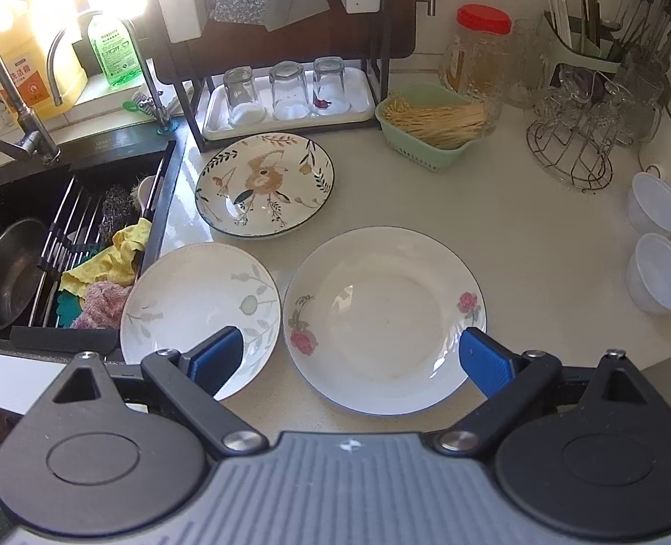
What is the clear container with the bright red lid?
A jar.

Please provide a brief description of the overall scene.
The photo shows a pale kitchen countertop beside a dark sink, with several decorated plates laid out in front of a gripper. Upturned glasses stand on a white tray towards the back, and assorted containers and utensils are arranged around the counter. Cloths and a drying rack can be seen at the sink.

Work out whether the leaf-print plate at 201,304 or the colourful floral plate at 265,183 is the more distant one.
colourful floral plate

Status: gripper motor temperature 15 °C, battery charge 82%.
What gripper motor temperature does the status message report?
15 °C.

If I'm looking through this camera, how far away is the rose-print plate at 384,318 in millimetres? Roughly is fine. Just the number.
388

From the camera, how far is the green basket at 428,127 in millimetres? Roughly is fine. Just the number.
459

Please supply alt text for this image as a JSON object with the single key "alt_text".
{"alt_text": "A gripper with blue-tipped fingers above decorated plates on a kitchen counter next to a sink."}

